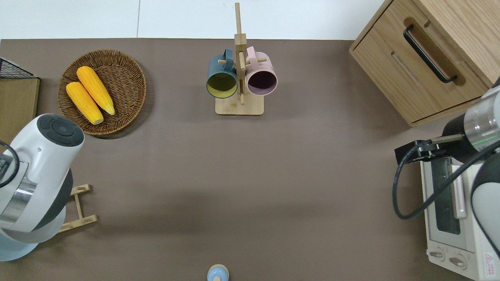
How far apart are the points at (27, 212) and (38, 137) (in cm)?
10.8
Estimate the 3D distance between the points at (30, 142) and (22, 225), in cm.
11.9
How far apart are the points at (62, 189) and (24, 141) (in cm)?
9.0
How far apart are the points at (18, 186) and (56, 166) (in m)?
0.05
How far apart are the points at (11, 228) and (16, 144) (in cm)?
12.4
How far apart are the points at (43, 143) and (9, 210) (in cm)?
9.8
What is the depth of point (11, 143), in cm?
42.8
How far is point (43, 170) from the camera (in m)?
0.40
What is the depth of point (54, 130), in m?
0.41
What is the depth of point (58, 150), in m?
0.41
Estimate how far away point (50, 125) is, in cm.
41.7
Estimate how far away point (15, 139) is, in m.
0.42
